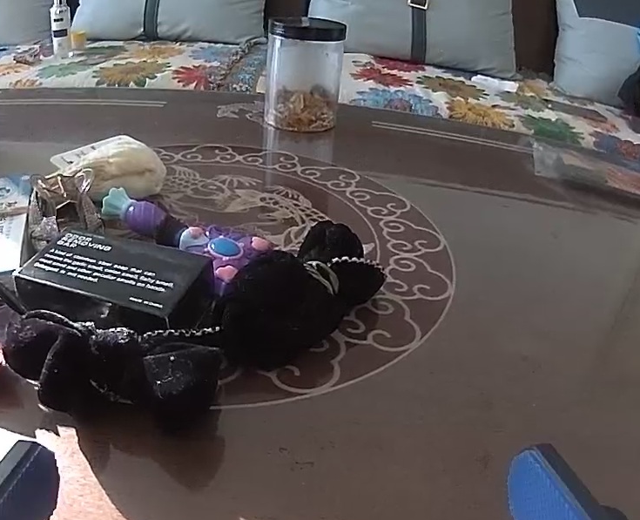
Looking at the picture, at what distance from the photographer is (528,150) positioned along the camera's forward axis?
61.9 cm

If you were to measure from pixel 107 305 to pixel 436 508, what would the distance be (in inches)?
7.27

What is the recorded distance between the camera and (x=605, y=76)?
122.2 centimetres

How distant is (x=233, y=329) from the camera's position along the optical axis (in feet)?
0.854

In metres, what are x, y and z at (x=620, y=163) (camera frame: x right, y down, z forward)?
(0.391, -0.129, 0.610)

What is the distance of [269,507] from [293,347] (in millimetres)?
89

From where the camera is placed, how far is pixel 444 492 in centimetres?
21.9

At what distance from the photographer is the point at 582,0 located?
123.0 centimetres

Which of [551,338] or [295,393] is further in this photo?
[551,338]

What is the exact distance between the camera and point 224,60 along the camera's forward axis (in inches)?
43.50

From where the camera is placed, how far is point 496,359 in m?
0.297

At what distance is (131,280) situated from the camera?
0.269 m

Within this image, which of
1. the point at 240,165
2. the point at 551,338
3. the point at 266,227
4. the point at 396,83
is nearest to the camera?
the point at 551,338

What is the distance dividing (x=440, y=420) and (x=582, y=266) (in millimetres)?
222

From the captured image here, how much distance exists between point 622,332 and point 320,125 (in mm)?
380

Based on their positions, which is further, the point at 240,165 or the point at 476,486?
the point at 240,165

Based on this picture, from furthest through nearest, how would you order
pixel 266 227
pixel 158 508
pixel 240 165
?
pixel 240 165
pixel 266 227
pixel 158 508

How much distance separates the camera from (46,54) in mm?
1160

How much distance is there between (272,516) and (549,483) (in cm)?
14.3

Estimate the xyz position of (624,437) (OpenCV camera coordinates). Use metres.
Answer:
(0.171, 0.095, 0.251)

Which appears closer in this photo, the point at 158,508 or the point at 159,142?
the point at 158,508

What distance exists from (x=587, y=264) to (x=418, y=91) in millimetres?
706

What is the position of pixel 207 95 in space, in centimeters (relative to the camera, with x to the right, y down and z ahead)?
(-14.3, -21.5, 66.3)
